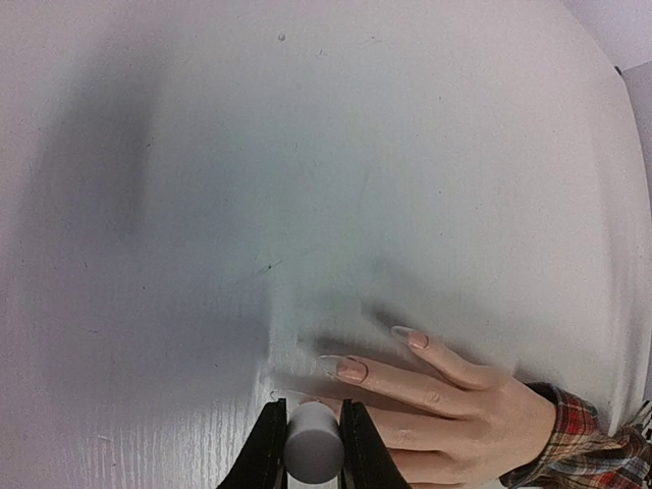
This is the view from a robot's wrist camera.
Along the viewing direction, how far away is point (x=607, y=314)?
31 cm
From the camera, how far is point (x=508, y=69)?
26 cm
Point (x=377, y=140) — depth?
18 cm
